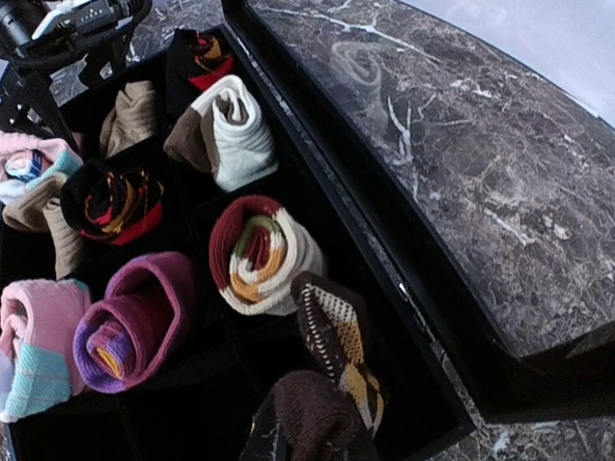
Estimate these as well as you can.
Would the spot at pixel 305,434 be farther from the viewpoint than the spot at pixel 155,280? no
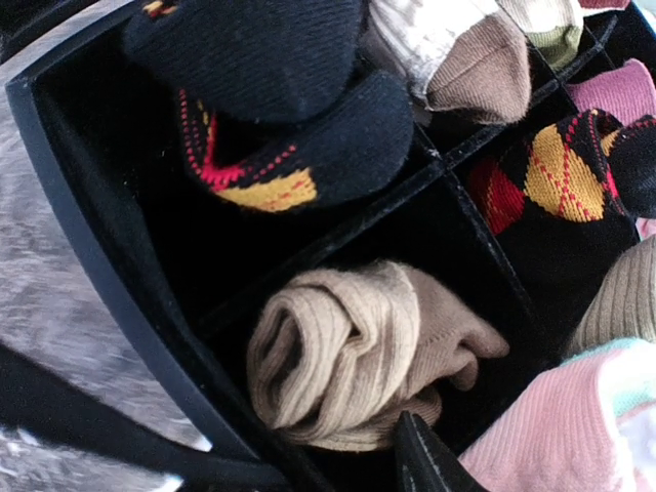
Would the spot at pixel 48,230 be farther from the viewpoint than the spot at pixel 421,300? yes
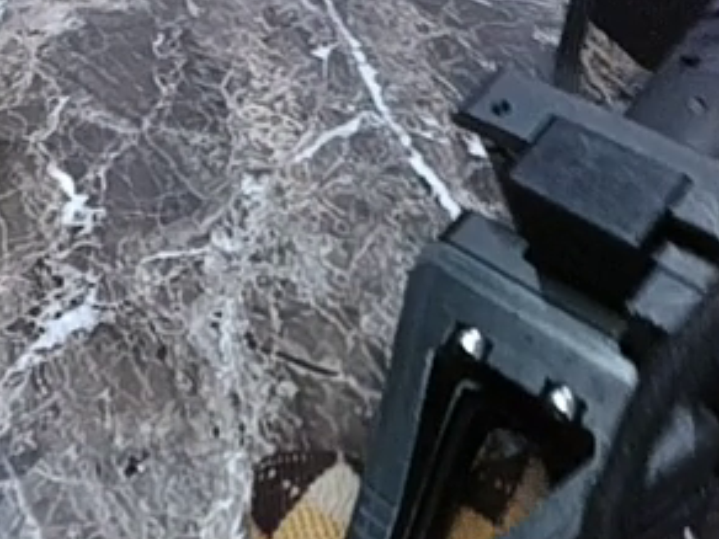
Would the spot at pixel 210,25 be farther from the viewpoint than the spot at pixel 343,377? yes
